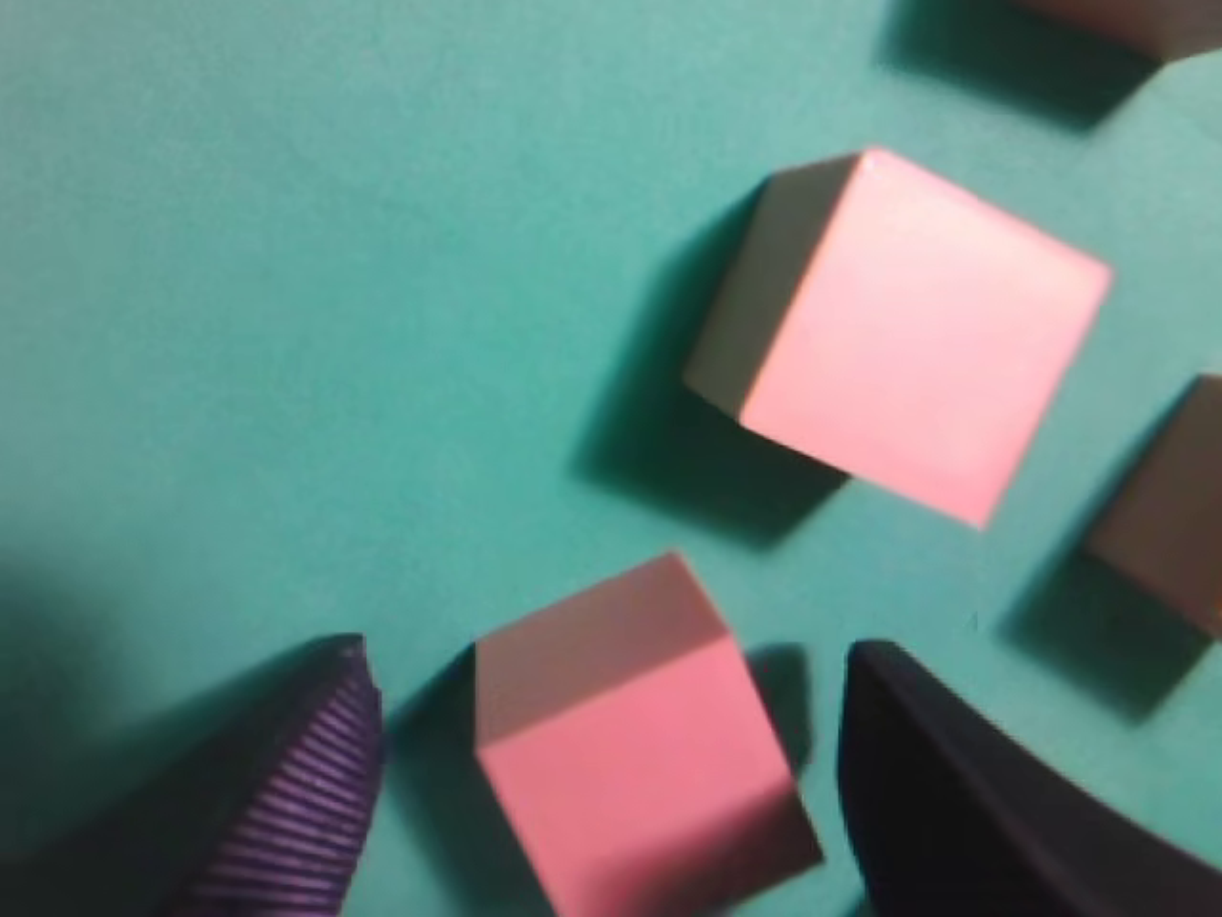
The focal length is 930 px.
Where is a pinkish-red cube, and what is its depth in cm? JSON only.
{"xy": [638, 765], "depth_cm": 10.2}
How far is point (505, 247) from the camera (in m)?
0.119
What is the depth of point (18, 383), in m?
0.113
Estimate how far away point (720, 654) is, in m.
0.102
